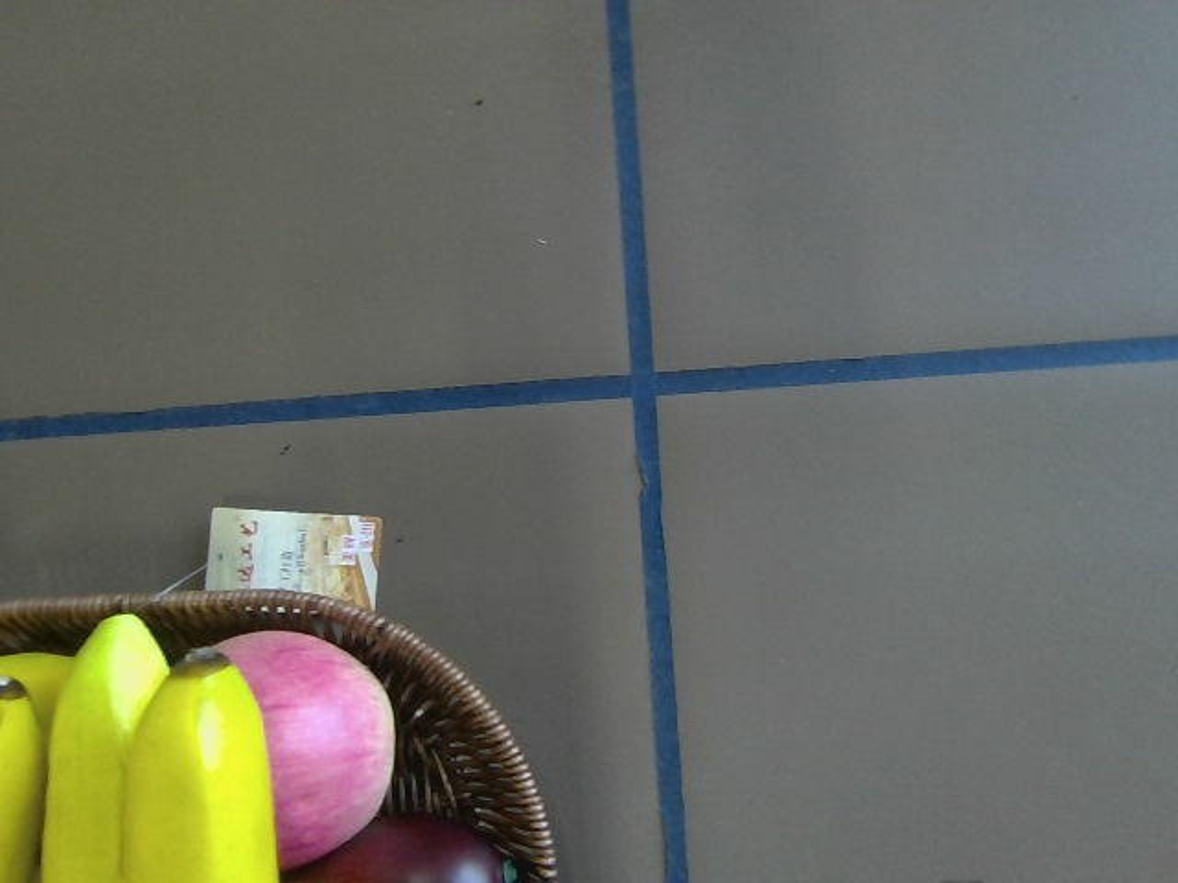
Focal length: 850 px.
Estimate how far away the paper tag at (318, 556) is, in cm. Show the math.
Real span: about 7.3 cm
Endpoints: (208, 546), (379, 563)
Span in pixels = sqrt((379 - 208)^2 + (563 - 546)^2) = 172 px
Distance from the camera = focal length * real span / span in pixels = 850 * 7.3 / 172 = 36.1 cm
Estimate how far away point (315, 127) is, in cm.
38.1
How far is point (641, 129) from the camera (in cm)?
36.8
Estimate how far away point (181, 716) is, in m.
0.249
